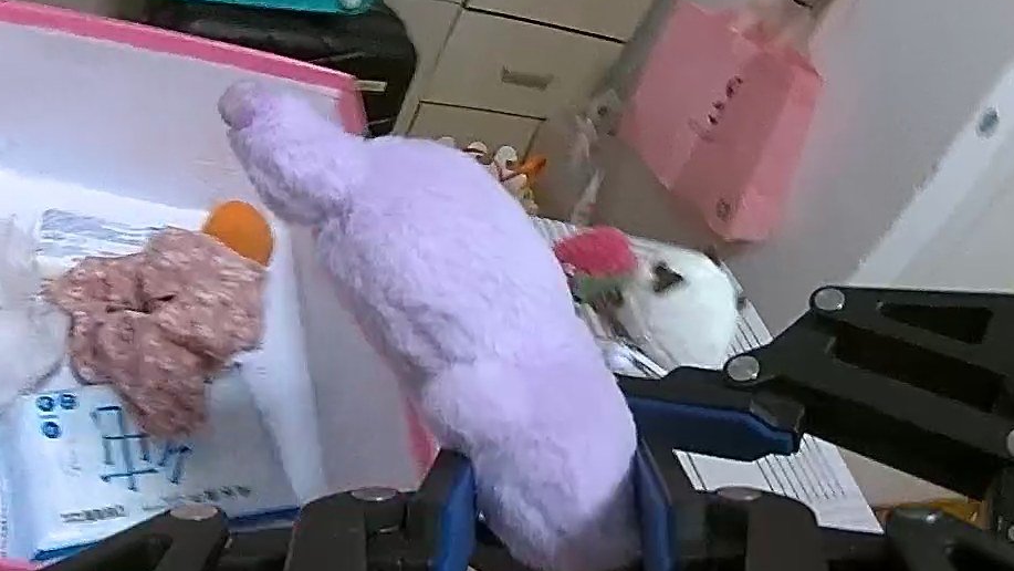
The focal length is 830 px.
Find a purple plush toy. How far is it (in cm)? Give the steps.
Position in the image: (431, 255)
Edge pixels: (385, 357), (545, 244)
Apparent span = sqrt((545 - 385)**2 + (357 - 244)**2) = 196 px
Physical span ~ 3.5 cm
Depth = focal length * physical span / apparent span = 830 * 3.5 / 196 = 14.8 cm
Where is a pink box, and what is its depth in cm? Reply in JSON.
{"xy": [44, 104], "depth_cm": 35.8}
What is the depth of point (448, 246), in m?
0.139
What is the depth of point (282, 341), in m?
0.394
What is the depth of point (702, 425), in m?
0.170
